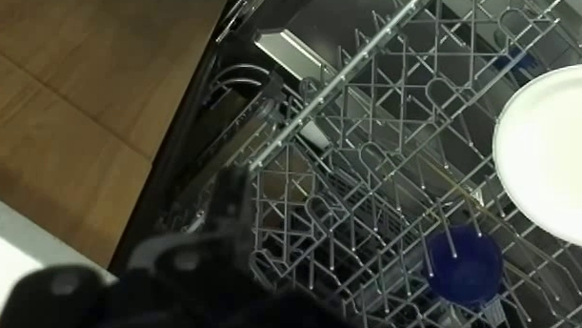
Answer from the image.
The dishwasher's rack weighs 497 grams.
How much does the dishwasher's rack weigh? The dishwasher's rack weighs 497 grams.
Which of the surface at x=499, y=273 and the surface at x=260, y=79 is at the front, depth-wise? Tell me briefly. It looks like the surface at x=499, y=273 is nearer.
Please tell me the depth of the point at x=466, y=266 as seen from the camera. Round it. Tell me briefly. 70 cm from the camera.
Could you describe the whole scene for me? An open dishwasher with grey wire racks fills most of the view, with a round white item on the right and a dark blue round item below it. A brown, wood-look surface is on the left. Blurry black parts, probably of a gripper, cover the bottom left.
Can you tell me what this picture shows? It shows a top-down view into an open dishwasher with metal wire racks, a round white item at the right and a round blue item lower down.
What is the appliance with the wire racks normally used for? Washing dishes
